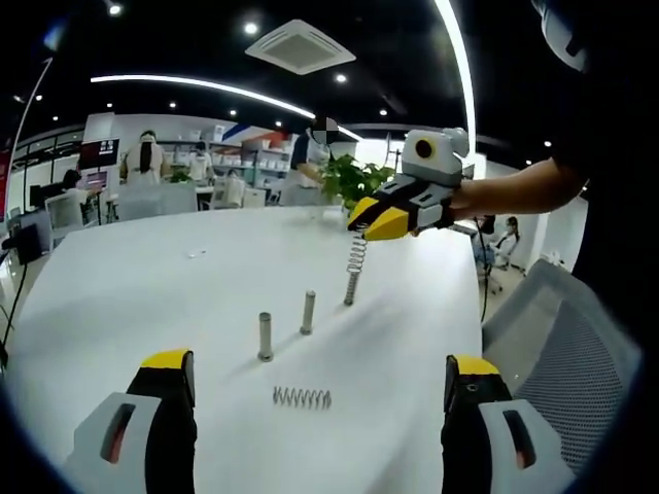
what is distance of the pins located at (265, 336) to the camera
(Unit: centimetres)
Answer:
About 19.9 centimeters
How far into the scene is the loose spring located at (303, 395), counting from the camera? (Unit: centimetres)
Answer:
About 17.0 centimeters
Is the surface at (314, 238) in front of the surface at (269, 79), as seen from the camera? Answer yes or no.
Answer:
Yes
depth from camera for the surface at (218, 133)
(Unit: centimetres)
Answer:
About 405.4 centimeters
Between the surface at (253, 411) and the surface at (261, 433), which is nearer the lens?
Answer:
The surface at (261, 433)
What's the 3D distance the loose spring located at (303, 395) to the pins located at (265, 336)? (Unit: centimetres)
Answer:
About 7.0 centimeters
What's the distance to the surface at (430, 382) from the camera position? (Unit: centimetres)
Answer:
About 19.1 centimeters
